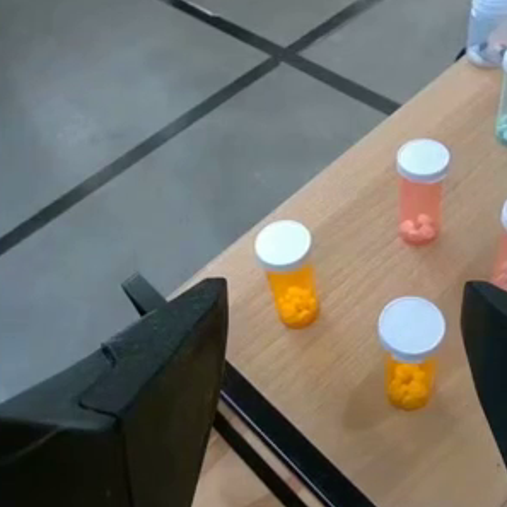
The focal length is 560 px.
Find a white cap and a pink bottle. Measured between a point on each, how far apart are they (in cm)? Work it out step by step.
White cap: at (410, 320), depth ≈ 22.5 cm
Pink bottle: at (422, 154), depth ≈ 28.6 cm
Gap in the image plane ≈ 7.6 cm
Depth gap = 28.6 - 22.5 = 6.1 cm
Total distance = sqrt(gap in the image plane^2 + depth gap^2) = sqrt(7.6^2 + 6.1^2) = 9.7 cm
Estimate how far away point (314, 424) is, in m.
0.263
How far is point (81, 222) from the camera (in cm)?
178.4
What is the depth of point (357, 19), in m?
2.388
